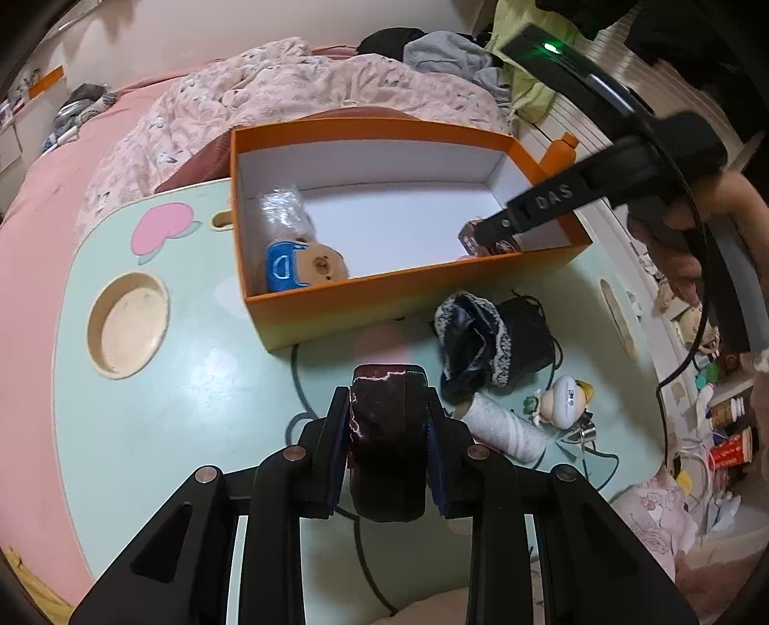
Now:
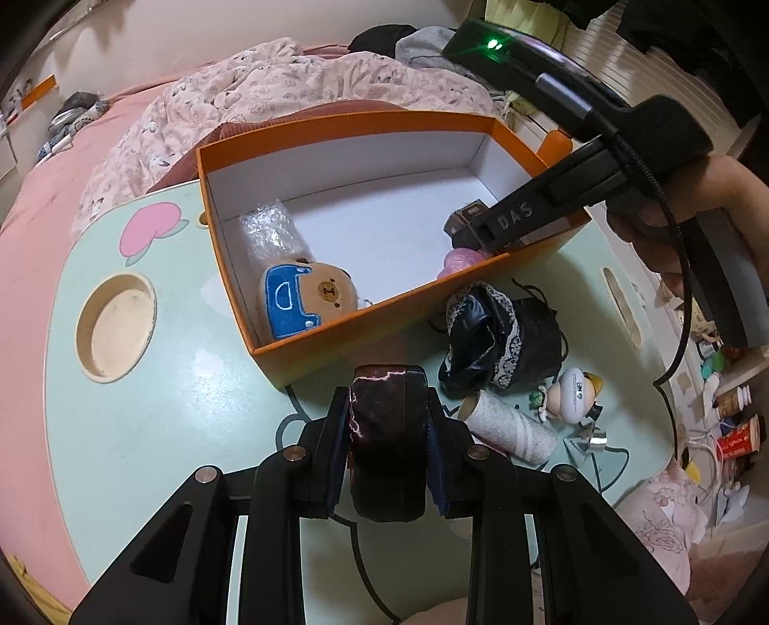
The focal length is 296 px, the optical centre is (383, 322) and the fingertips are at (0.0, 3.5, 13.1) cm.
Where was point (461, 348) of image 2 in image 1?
[455, 352]
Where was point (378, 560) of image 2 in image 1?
[379, 554]
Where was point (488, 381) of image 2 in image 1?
[487, 381]
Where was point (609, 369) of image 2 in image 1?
[604, 377]
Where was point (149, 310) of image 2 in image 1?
[161, 309]
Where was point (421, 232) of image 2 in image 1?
[427, 234]
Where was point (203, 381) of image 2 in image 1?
[216, 380]
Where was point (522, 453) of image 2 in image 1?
[514, 451]
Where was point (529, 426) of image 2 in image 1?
[521, 428]
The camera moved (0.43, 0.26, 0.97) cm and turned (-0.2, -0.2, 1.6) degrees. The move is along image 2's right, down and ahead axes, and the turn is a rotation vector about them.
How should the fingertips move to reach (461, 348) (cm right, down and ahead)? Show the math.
Match in image 1: (455, 352)
Lens distortion: small
With the camera's turn undone = (455, 352) rotated by (0.2, 0.2, -1.6) degrees = (457, 349)
Disparity in x = 457 - 461 = -4 px, too small to triangulate
Depth by eye: about 14.4 cm
Right of the camera = (x - centre x) * depth / focal length = (461 - 383) * 14.4 / 296 = 3.8 cm
Down from the camera = (y - centre y) * depth / focal length = (348 - 322) * 14.4 / 296 = 1.3 cm
Offset = (right, down, depth) - fingertips = (3.8, 1.3, 14.4) - (0.0, 3.5, 13.1) = (3.8, -2.2, 1.3) cm
Between the fingers? no
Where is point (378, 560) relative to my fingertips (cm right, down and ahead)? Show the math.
Match in image 1: (379, 554)
Lens distortion: too large to triangulate
Depth by eye: about 11.9 cm
Right of the camera: about -0.2 cm
Down from the camera: about 12.6 cm
Offset = (right, down, depth) - fingertips = (-0.2, 12.6, 11.9) - (0.0, 3.5, 13.1) = (-0.2, 9.1, -1.2) cm
Between the fingers? no
